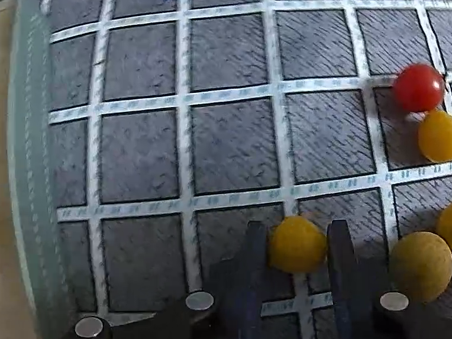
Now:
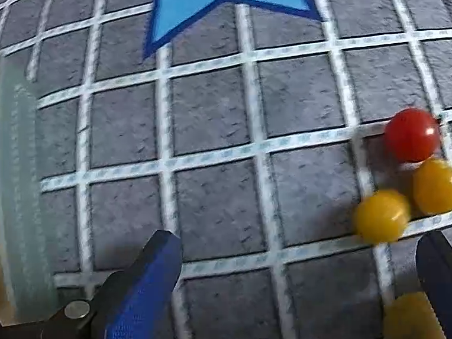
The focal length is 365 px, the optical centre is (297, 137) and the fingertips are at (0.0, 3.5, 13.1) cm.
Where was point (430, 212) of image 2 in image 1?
[432, 160]
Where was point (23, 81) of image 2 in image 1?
[38, 14]
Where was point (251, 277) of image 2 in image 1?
[263, 211]
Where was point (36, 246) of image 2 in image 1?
[42, 179]
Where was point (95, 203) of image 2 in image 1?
[106, 136]
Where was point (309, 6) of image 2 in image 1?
out of view
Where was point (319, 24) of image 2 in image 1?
out of view
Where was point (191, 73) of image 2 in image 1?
[211, 16]
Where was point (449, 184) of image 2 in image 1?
out of view
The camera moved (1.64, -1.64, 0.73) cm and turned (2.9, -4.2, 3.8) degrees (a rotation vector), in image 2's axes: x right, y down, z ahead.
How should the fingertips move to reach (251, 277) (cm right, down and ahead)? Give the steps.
Same point in image 1: (263, 211)
Lens distortion: too large to triangulate
Depth by eye: about 12.9 cm
Right of the camera: about -1.7 cm
Down from the camera: about 5.3 cm
From the fingertips = (right, down, depth) - fingertips = (-1.7, 5.3, 12.9) - (0.0, 3.5, 13.1) = (-1.7, 1.8, -0.2) cm
Would closing now pinch that exact spot? maybe
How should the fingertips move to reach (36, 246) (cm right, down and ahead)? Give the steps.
Same point in image 1: (42, 179)
Lens distortion: too large to triangulate
Depth by eye: about 12.0 cm
Right of the camera: about -11.0 cm
Down from the camera: about 4.6 cm
From the fingertips = (right, down, depth) - fingertips = (-11.0, 4.6, 12.0) - (0.0, 3.5, 13.1) = (-11.0, 1.1, -1.1) cm
Would closing now pinch that exact spot? no
